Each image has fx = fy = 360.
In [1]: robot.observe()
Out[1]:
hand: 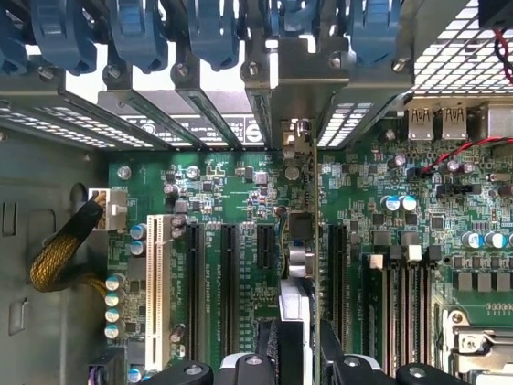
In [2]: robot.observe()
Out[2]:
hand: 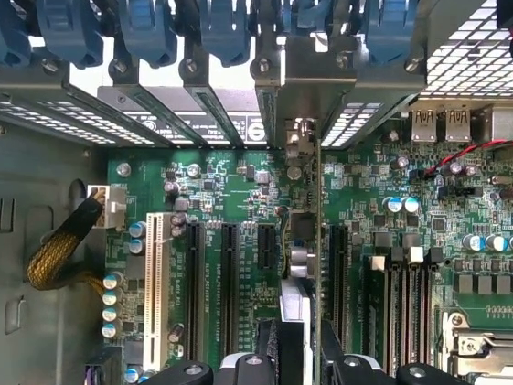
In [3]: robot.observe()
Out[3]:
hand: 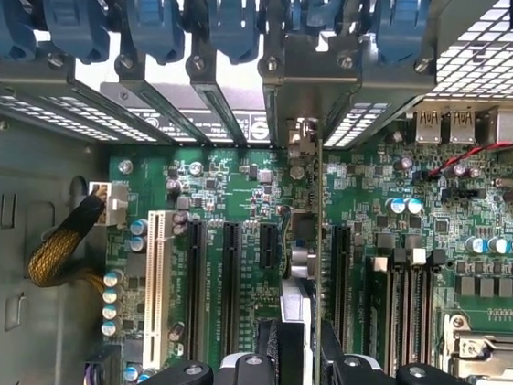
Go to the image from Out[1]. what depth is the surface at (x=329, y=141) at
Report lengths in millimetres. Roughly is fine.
approximately 182 millimetres
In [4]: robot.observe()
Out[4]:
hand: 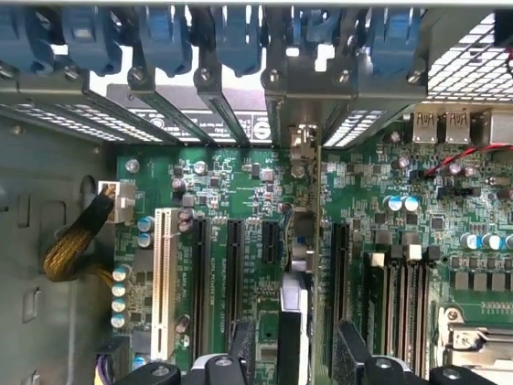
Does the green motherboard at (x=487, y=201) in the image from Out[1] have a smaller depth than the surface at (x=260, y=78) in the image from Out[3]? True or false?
false
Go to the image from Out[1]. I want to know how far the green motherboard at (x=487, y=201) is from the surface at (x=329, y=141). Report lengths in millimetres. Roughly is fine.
approximately 101 millimetres
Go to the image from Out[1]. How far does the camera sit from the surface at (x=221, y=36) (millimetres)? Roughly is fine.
approximately 90 millimetres
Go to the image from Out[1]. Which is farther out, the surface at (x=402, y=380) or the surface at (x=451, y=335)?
the surface at (x=451, y=335)
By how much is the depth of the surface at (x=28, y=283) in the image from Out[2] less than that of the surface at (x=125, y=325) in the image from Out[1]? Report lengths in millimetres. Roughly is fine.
50 millimetres
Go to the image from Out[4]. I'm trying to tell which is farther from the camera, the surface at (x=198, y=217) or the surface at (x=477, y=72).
the surface at (x=198, y=217)
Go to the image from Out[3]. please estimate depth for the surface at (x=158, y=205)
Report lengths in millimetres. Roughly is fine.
approximately 212 millimetres
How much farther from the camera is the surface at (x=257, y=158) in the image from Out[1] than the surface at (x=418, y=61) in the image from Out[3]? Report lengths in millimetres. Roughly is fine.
117 millimetres
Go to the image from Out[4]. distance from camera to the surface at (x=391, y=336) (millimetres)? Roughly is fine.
approximately 205 millimetres
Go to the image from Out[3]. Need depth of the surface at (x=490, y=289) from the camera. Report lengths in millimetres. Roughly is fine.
approximately 193 millimetres
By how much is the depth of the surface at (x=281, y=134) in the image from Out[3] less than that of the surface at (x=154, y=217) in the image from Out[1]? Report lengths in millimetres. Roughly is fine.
31 millimetres
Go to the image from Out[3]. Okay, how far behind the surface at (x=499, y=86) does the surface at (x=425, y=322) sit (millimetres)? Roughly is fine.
approximately 47 millimetres
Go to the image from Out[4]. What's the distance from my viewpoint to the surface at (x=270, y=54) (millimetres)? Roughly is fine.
approximately 105 millimetres
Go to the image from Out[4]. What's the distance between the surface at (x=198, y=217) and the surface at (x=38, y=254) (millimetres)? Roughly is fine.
approximately 84 millimetres
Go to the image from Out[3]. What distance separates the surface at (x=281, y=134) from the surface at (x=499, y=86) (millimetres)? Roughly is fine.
approximately 96 millimetres
